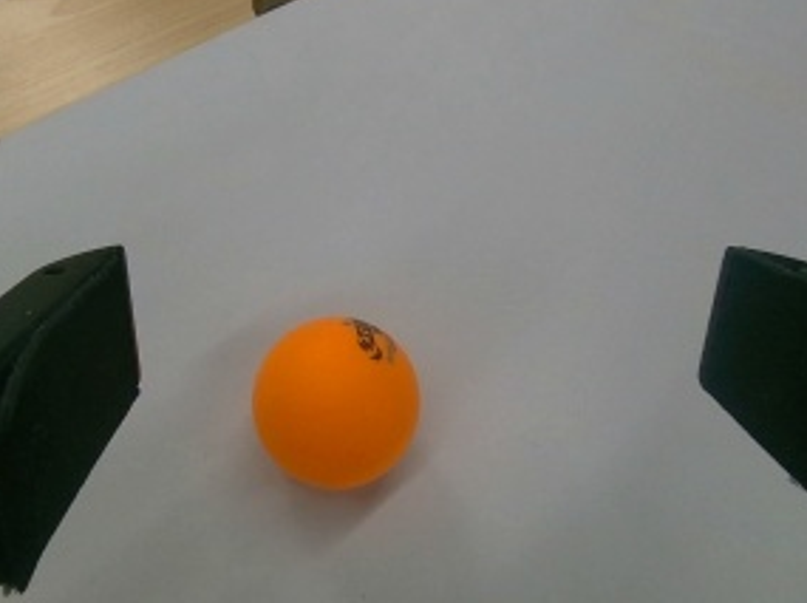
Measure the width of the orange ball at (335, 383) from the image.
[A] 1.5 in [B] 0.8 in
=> [A]
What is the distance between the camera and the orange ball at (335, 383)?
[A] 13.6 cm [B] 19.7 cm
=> [A]
